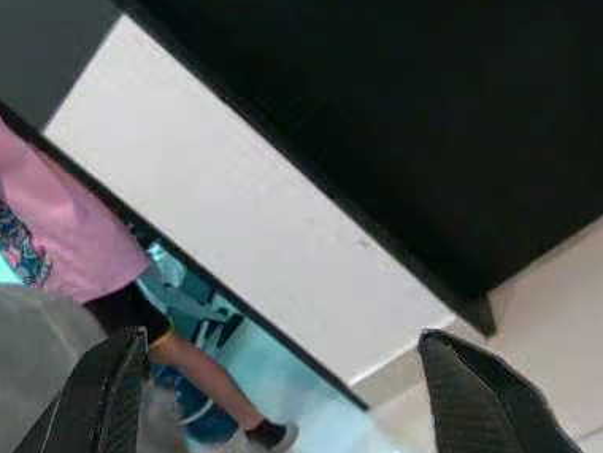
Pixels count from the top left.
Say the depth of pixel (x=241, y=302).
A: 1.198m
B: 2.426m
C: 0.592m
A
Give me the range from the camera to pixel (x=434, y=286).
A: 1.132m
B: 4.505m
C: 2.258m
A
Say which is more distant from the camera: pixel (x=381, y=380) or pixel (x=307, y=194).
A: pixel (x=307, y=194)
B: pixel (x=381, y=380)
B
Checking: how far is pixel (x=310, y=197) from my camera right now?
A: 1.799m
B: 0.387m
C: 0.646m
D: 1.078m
D
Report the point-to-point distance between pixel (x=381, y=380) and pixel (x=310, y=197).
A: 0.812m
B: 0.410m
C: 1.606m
B
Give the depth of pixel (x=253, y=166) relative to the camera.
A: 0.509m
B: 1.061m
B
